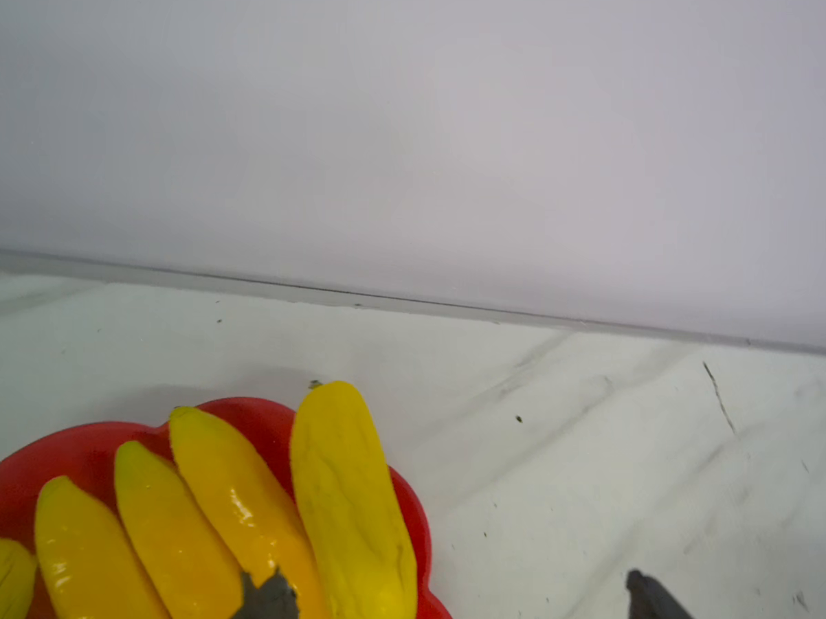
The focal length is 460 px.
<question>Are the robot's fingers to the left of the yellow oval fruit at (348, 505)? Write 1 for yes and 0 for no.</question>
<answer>0</answer>
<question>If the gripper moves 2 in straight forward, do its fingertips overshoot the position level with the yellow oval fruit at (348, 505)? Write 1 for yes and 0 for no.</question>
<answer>0</answer>
